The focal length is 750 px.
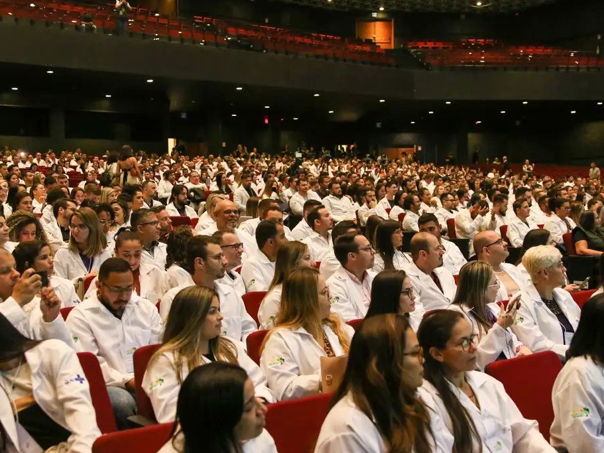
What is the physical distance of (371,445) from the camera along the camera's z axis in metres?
2.41

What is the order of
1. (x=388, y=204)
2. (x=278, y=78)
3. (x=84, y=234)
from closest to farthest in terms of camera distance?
1. (x=84, y=234)
2. (x=388, y=204)
3. (x=278, y=78)

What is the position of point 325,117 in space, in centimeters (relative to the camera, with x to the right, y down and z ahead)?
(101, -472, 3235)

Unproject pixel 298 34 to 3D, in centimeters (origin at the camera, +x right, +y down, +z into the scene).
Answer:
(-14, -686, 2663)

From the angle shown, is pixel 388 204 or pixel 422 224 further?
pixel 388 204

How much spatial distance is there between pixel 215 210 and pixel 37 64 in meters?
12.2

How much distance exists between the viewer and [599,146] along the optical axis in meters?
29.2

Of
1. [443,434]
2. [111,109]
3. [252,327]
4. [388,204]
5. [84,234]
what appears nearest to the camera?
[443,434]

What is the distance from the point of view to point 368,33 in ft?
106

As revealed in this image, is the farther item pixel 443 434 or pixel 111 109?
pixel 111 109

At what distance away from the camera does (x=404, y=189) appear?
43.7 feet

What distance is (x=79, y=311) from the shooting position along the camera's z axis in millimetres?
4148

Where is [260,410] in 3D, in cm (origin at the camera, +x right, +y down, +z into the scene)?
(-13, 56, 229)

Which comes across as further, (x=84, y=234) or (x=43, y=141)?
(x=43, y=141)

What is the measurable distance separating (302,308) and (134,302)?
1070 millimetres

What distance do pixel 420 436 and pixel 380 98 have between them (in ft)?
77.2

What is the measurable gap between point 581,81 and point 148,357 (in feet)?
82.7

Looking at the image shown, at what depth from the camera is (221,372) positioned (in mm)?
2239

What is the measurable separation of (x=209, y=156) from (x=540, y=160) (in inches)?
672

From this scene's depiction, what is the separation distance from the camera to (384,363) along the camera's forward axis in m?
2.49

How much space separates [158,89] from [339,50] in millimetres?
5932

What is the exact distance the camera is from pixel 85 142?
26.5 m

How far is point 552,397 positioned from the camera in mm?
3309
